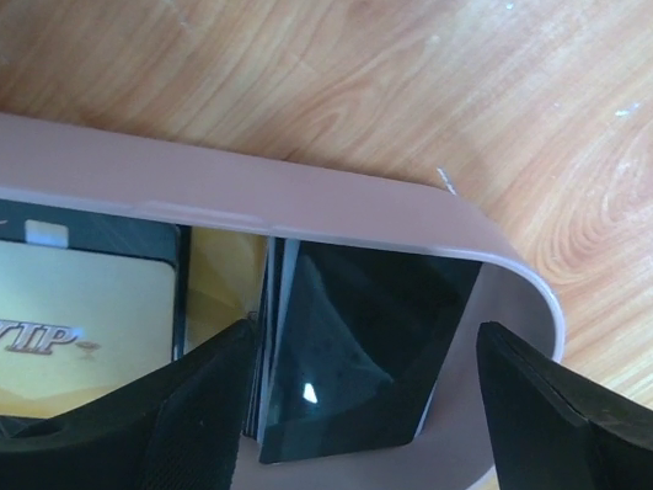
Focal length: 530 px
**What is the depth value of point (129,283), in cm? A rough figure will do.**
13 cm.

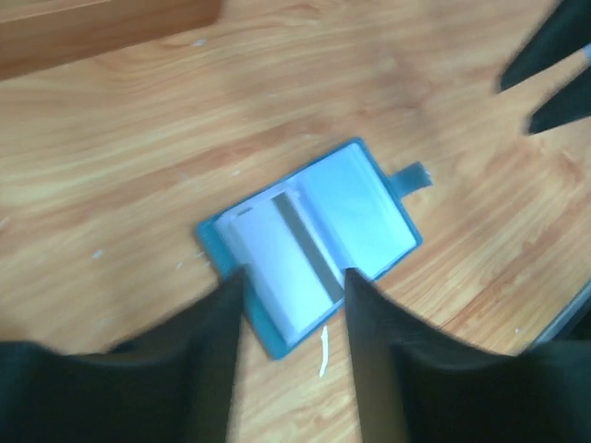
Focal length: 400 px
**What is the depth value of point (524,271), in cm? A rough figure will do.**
39 cm.

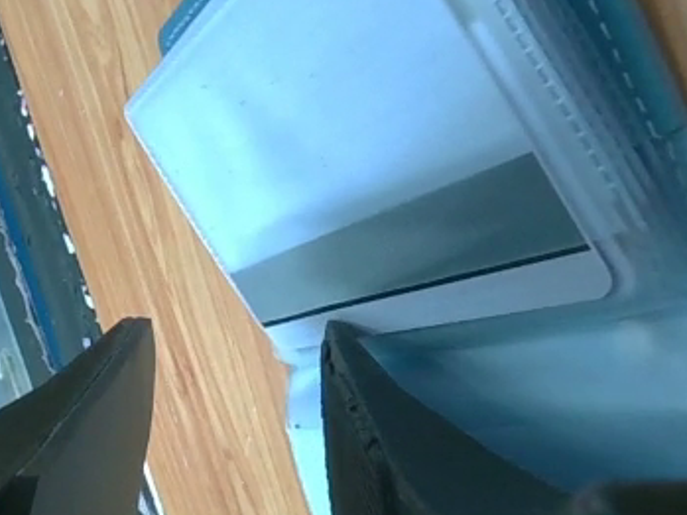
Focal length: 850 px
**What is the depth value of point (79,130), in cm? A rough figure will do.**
25 cm.

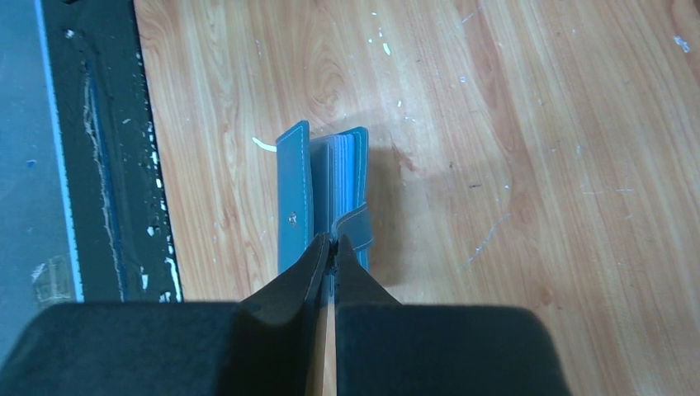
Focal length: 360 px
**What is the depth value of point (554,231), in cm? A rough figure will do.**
19 cm.

